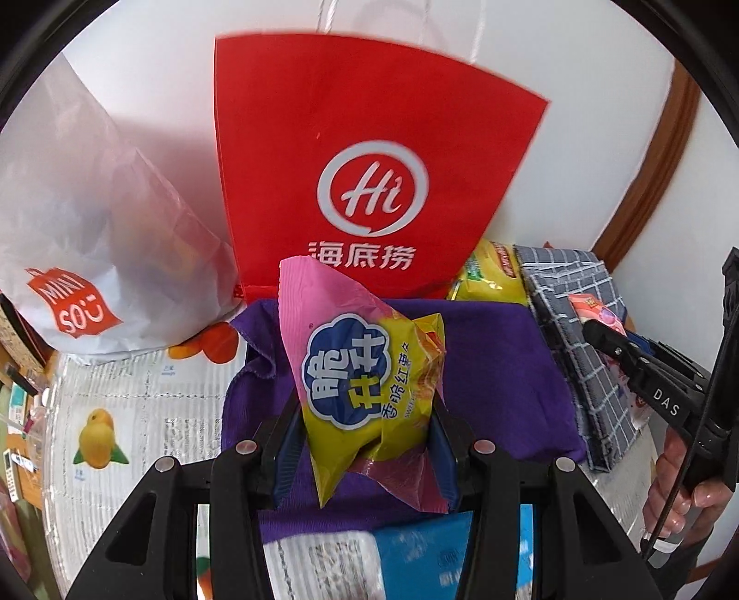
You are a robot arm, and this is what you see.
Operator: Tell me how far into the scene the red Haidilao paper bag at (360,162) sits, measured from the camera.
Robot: about 176 mm
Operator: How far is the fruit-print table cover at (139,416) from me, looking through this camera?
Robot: about 202 mm
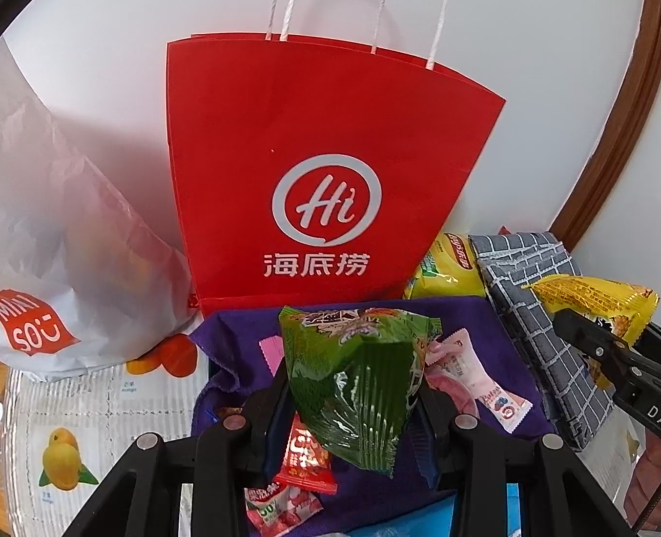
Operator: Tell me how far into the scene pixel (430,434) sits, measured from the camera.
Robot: about 69 mm
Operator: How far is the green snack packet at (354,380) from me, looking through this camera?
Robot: about 73 mm
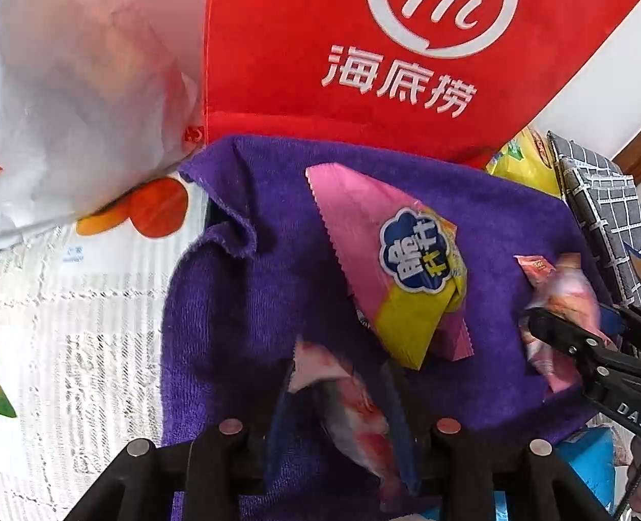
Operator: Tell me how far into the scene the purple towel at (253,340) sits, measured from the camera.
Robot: about 153 mm
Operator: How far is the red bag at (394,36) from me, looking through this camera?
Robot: about 132 mm
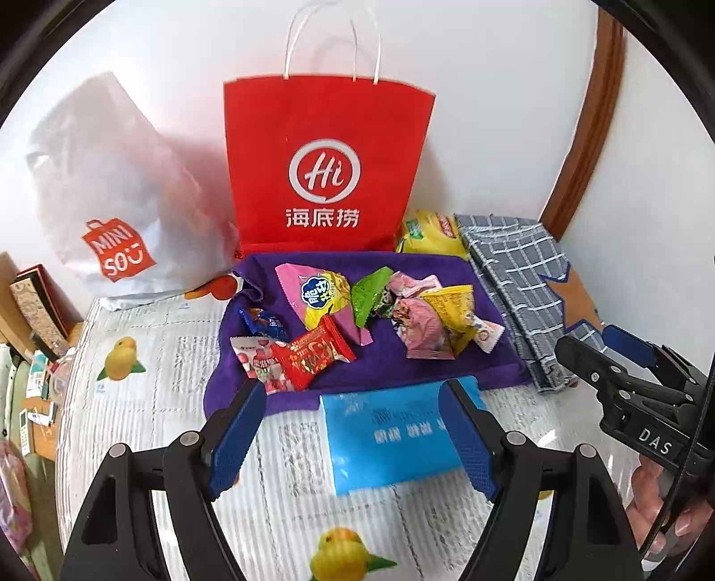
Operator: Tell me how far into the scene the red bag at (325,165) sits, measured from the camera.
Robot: about 286 mm
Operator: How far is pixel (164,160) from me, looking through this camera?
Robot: about 225 mm
